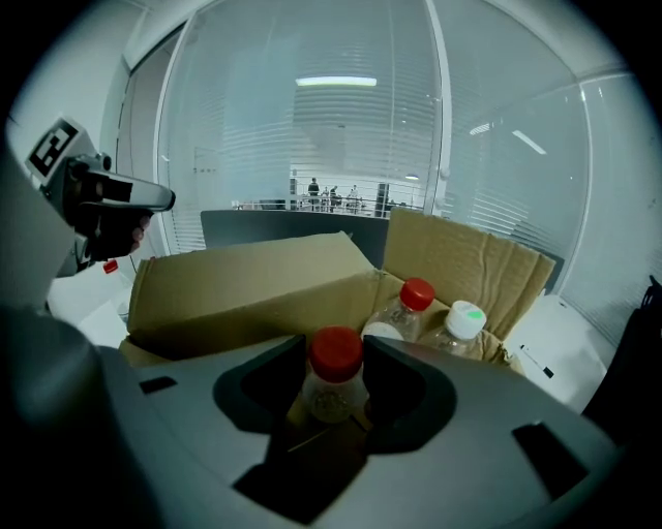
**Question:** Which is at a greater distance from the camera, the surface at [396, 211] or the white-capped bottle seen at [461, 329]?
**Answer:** surface at [396, 211]

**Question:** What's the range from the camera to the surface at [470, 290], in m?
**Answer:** 0.125

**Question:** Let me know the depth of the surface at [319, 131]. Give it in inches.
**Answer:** 17.0

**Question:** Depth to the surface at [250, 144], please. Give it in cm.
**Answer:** 46.7

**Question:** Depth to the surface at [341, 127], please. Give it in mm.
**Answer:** 416

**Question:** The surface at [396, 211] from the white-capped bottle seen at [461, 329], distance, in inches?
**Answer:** 5.5

